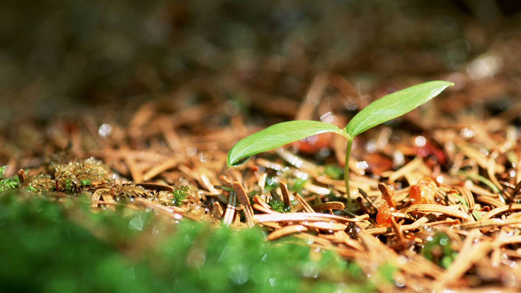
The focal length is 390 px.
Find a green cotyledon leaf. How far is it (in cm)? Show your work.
Pixel: (276, 139)
Opposite edges: (228, 154), (336, 126)
Size in pixels = √((336 − 228)² + (154 − 126)²) = 112 px
Actual size ≈ 2.2 cm
Distance = focal length × actual size ÷ size in pixels = 390 × 2.2 ÷ 112 = 7.7 cm
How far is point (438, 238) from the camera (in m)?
0.072
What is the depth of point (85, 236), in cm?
6.3
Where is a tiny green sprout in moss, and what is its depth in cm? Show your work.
Pixel: (348, 132)
Opposite edges: (228, 158), (453, 85)
Size in pixels = √((453 − 228)² + (158 − 85)²) = 237 px
Actual size ≈ 4.7 cm
Distance = focal length × actual size ÷ size in pixels = 390 × 4.7 ÷ 237 = 7.7 cm
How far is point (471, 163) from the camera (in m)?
0.106
